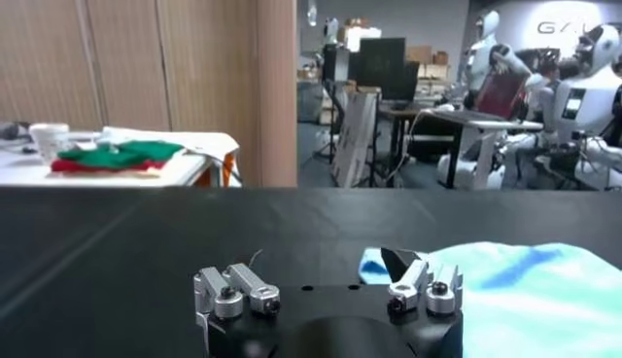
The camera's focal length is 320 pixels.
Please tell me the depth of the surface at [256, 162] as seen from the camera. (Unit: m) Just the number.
2.03

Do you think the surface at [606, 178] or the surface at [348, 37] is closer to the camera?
surface at [606, 178]

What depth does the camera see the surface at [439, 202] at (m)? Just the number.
0.60

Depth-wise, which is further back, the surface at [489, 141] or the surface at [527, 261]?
surface at [489, 141]

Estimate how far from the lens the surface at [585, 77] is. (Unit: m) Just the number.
1.66

